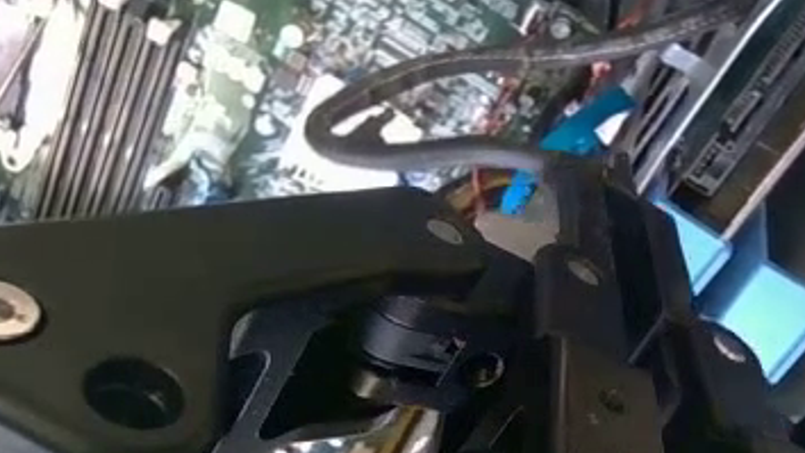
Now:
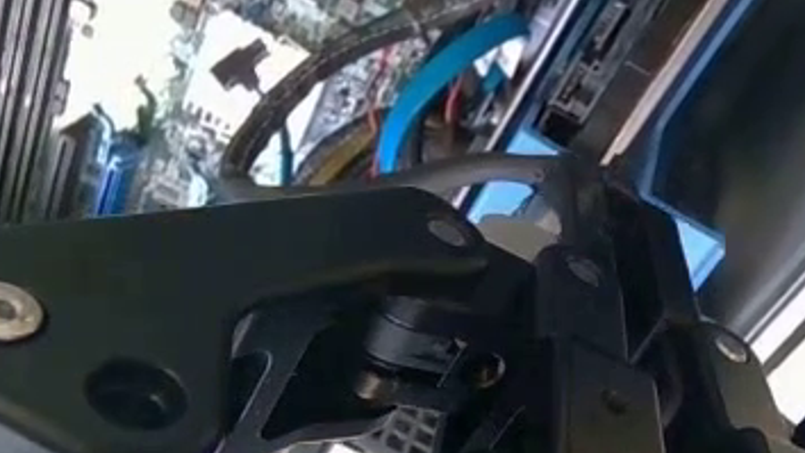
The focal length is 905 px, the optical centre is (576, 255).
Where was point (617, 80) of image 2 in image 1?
[747, 158]
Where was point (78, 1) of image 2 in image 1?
[185, 62]
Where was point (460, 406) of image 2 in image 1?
on the gripper
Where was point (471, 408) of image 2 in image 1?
on the gripper
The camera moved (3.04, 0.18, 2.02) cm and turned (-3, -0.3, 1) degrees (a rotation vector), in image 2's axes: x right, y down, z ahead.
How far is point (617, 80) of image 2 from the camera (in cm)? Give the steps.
Same point in image 1: (747, 158)
Lens distortion: small
Without the rotation = (747, 158) rotated by (3, 0.3, -1) degrees = (751, 107)
Shift in x = 751 - 617 = 134 px
Pixels from centre = 751 - 576 = 175 px
Depth = (focal length × move right - pixels from centre × move ahead) / shift = (905 × 3.04 - 175 × 2.02) / 134 = (2751.2 - 353.5) / 134 = 2397.7 / 134 = 17.9 cm
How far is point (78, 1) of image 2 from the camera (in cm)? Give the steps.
Same point in image 1: (185, 62)
Lens distortion: small
Without the rotation = (185, 62) rotated by (3, 0.3, -1) degrees = (182, 19)
Shift in x = 182 - 78 = 104 px
Pixels from centre = 182 - 576 = -394 px
Depth = (focal length × move right - pixels from centre × move ahead) / shift = (905 × 3.04 - (-394) × 2.02) / 104 = (2751.2 - (-795.88)) / 104 = 3547.08 / 104 = 34.1 cm
